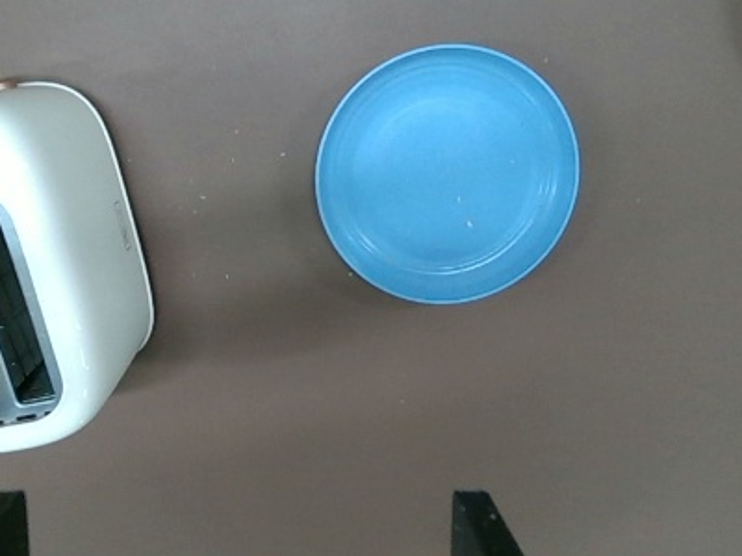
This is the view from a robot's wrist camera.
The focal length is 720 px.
> If the image centre were the origin and the x-axis pointed left, would the toaster's x value be negative or positive?
positive
> If the image were cropped to keep only x >= width / 2, would the toaster be cut out?
yes
